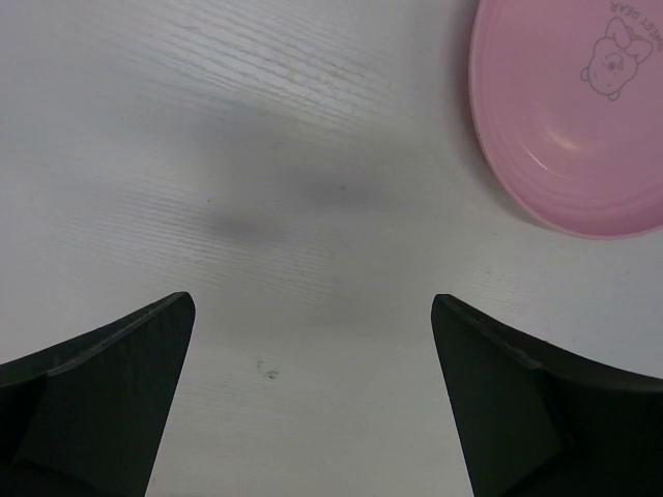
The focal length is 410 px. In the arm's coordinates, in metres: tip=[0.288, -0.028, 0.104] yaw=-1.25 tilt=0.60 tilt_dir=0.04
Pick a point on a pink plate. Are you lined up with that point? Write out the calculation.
Pink plate: at (580, 124)
Where the gripper would land if lowered vertically: (289, 237)
Offset right in the image: about 0.171 m
Offset up in the image: about 0.062 m
Image right, in the arm's axes = (cos(yaw), sin(yaw)) = (cos(-1.25), sin(-1.25)) = (0.315, -0.949)
Image up, in the arm's axes = (-sin(yaw), cos(yaw)) = (0.949, 0.315)
Move = offset right * image right + offset up * image up = 0.171 * (0.315, -0.949) + 0.062 * (0.949, 0.315) = (0.113, -0.143) m
New position = tip + move = (0.288, -0.028) + (0.113, -0.143) = (0.401, -0.171) m
Distance to move = sqrt(0.113^2 + (-0.143)^2) = 0.182 m
Lined up (within 0.02 m)? 0.182 >= 0.02, so no
